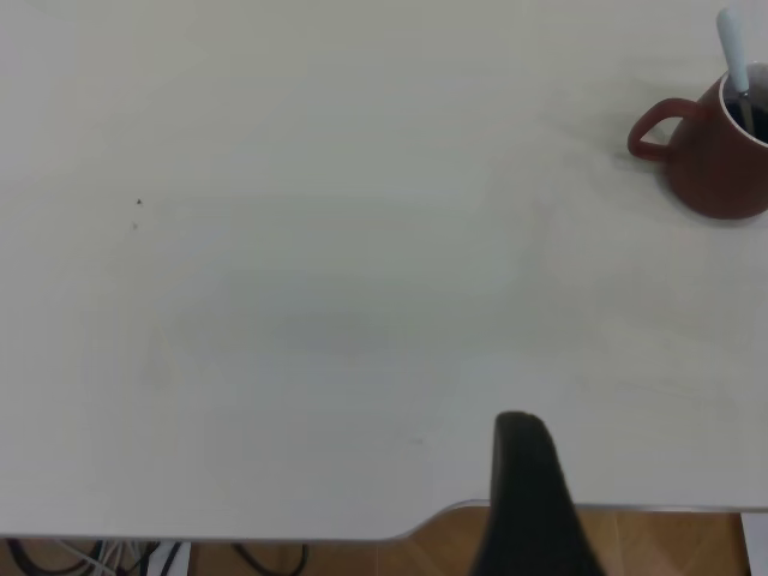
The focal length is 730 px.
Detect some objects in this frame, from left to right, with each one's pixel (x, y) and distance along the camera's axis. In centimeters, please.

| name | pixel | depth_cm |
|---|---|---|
| dark red mug | [715, 167] | 52.4 |
| light blue handled spoon | [727, 21] | 49.2 |

